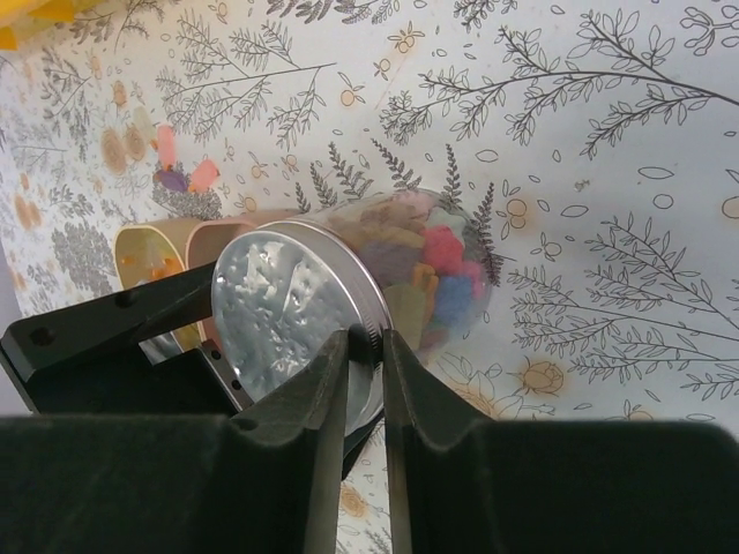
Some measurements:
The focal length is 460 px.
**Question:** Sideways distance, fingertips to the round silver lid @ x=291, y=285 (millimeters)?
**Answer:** Left 26 mm.

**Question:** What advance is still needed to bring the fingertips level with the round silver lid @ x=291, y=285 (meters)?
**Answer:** Approximately 0.019 m.

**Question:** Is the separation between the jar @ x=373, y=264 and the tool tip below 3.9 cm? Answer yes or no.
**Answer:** Yes.

